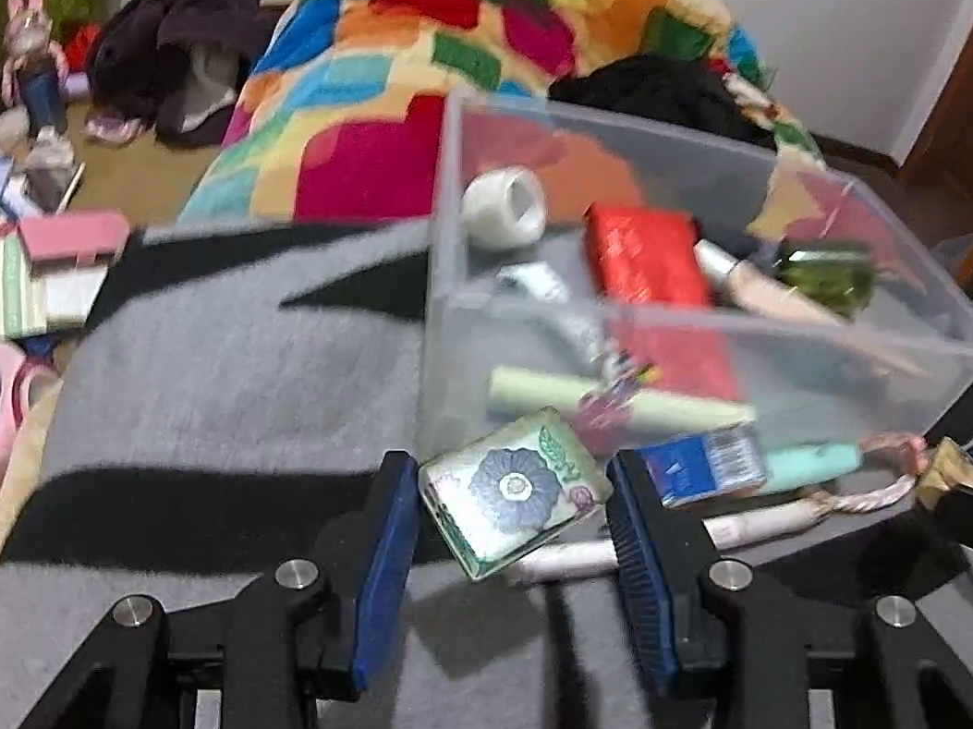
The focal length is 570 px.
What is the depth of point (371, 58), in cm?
60.4
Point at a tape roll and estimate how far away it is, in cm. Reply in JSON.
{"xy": [504, 206], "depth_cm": 26.2}
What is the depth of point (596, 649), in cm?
15.0
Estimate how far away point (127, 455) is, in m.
0.157
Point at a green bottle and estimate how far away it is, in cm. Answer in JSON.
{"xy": [831, 278], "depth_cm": 27.9}
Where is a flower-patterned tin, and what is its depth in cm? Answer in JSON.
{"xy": [514, 491], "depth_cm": 10.7}
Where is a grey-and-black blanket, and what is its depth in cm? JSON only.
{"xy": [221, 412], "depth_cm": 18.2}
